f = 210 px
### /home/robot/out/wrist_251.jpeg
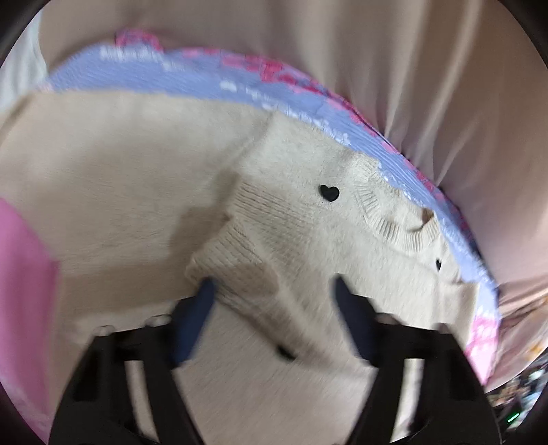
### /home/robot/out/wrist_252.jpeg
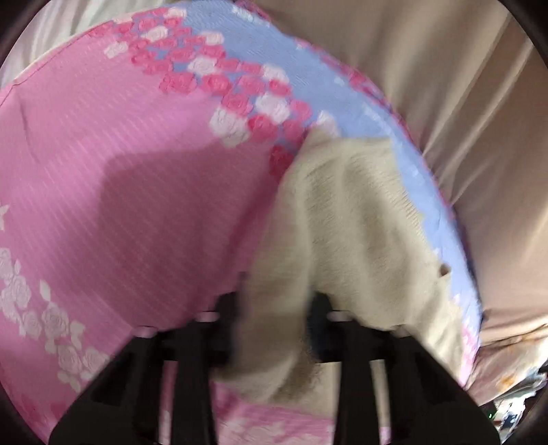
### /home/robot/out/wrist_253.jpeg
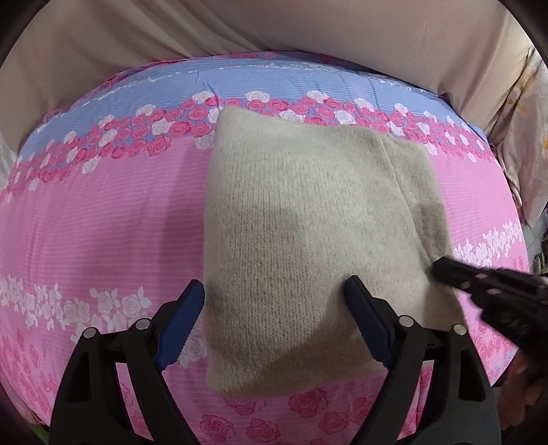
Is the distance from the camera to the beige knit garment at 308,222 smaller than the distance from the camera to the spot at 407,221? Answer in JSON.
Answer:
{"answer": true}
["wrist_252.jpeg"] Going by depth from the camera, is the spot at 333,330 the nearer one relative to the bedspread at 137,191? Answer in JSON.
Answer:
{"answer": true}
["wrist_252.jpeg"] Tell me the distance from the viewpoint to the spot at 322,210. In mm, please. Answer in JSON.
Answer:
{"answer_mm": 154}
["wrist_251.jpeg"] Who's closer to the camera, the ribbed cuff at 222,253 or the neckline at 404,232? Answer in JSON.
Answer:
{"answer": "ribbed cuff"}
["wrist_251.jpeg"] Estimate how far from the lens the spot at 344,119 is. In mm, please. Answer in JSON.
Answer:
{"answer_mm": 295}
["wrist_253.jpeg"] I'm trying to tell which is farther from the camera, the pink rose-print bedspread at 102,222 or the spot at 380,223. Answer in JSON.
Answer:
{"answer": "pink rose-print bedspread at 102,222"}
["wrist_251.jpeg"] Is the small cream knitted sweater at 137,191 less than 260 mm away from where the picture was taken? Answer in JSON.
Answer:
{"answer": true}
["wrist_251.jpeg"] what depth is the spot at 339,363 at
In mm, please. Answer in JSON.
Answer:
{"answer_mm": 137}
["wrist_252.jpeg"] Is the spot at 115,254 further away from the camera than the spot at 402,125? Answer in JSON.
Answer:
{"answer": false}
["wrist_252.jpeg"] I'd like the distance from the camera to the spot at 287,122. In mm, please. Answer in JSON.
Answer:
{"answer_mm": 187}
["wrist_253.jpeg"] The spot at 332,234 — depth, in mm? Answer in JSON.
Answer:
{"answer_mm": 127}
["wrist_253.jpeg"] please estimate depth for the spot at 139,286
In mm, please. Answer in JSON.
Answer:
{"answer_mm": 162}
